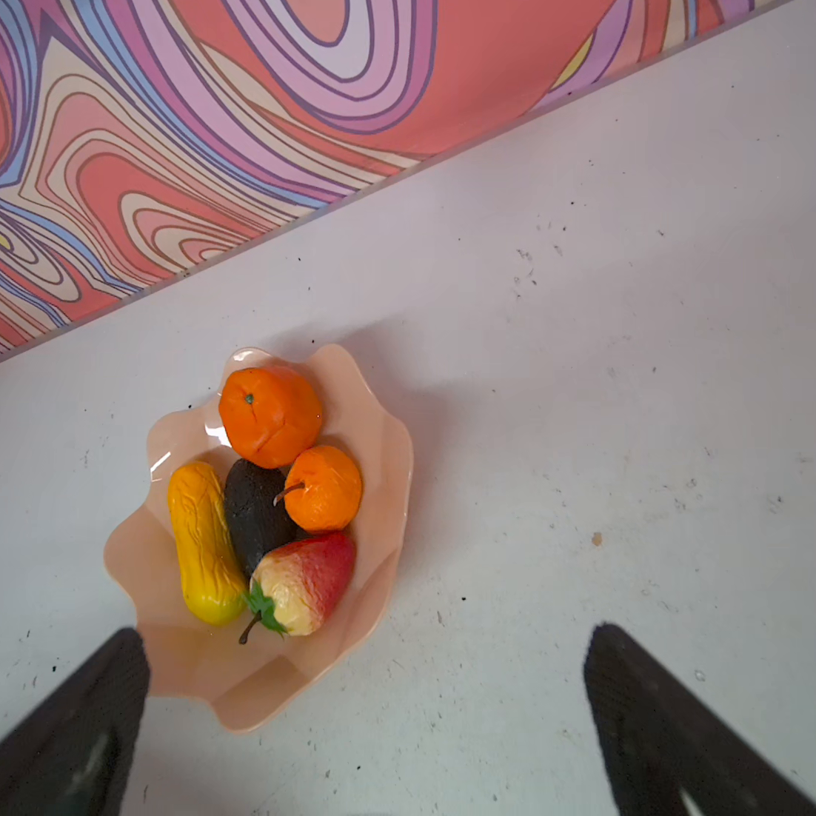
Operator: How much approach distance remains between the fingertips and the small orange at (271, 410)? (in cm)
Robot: 24.0 cm
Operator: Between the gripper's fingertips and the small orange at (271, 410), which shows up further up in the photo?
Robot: the small orange at (271, 410)
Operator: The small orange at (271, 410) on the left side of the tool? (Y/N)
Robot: Y
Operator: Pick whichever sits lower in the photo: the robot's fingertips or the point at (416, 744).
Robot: the point at (416, 744)
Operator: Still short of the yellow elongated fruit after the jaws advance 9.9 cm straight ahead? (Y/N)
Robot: Y
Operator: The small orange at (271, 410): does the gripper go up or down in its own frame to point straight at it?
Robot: down
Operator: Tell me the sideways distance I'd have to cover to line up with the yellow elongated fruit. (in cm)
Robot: 10.1 cm to the left
